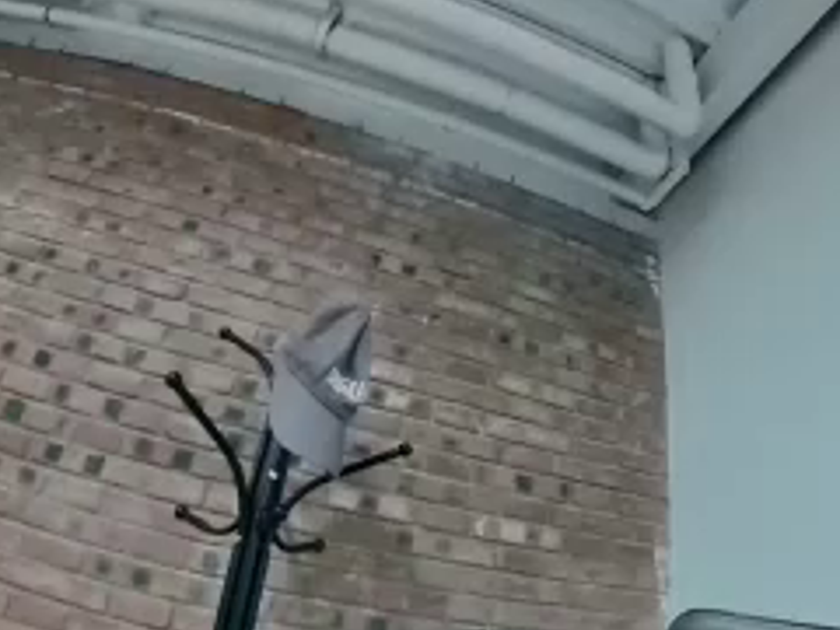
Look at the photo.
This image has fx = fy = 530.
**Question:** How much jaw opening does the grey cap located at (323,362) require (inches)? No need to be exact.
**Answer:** Just about 4 in.

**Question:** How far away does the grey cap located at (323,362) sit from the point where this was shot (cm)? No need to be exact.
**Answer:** 64 cm or so.

